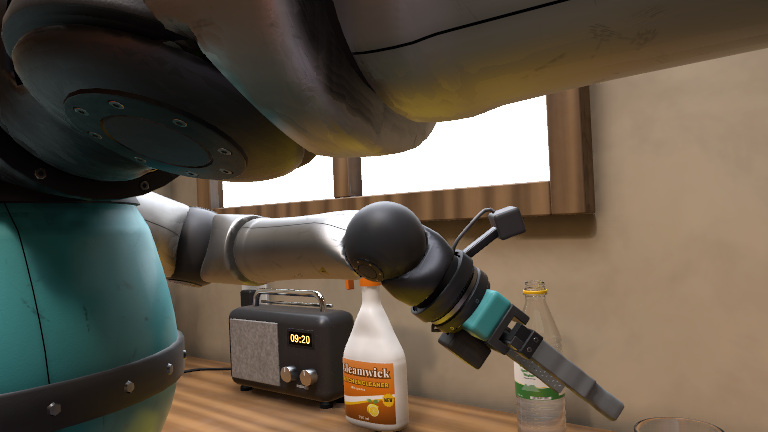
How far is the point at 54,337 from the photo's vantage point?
0.756 ft

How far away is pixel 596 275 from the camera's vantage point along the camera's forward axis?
86.2 centimetres

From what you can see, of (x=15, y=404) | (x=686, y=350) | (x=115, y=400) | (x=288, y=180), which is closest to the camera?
(x=15, y=404)

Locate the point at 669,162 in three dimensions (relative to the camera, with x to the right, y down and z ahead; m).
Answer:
(0.374, -0.070, 0.799)

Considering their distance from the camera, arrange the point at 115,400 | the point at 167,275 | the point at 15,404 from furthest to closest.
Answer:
the point at 167,275
the point at 115,400
the point at 15,404

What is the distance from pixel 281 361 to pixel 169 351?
78.9 cm

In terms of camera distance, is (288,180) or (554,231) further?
(288,180)

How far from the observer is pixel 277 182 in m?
1.275

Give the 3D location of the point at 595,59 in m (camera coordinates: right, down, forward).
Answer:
(0.047, -0.035, 0.137)

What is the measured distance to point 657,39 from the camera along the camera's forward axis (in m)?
0.129

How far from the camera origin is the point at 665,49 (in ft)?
0.435

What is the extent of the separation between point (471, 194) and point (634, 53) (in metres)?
0.811

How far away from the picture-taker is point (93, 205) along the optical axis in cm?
27.6

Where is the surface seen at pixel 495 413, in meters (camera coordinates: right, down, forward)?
(0.171, 0.303, 0.938)

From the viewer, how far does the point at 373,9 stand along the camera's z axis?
13.4cm

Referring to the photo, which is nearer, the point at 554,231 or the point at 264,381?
the point at 554,231

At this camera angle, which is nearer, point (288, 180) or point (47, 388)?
point (47, 388)

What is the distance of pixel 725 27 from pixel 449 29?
56 millimetres

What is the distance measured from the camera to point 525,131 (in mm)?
921

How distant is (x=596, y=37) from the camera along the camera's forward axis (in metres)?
0.130

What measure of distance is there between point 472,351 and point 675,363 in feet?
1.381

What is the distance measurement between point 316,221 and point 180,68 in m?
0.395
